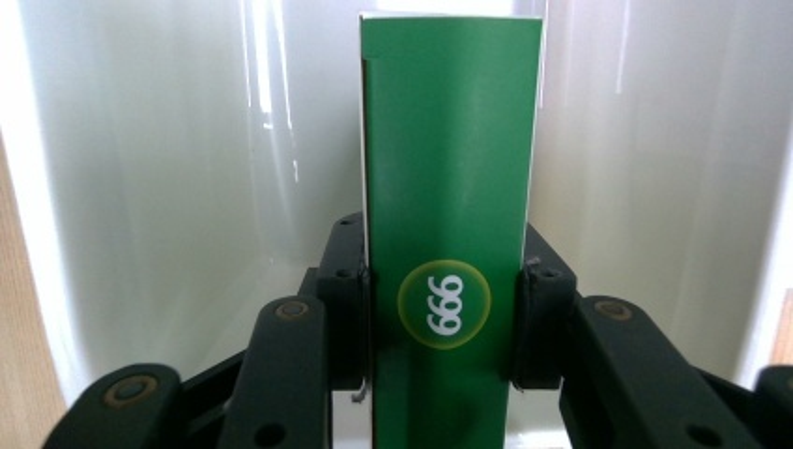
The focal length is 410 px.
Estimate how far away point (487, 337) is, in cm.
8.1
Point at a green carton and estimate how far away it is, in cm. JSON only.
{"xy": [449, 66], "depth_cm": 6.8}
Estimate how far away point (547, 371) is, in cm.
8.2
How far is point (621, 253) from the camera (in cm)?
23.3
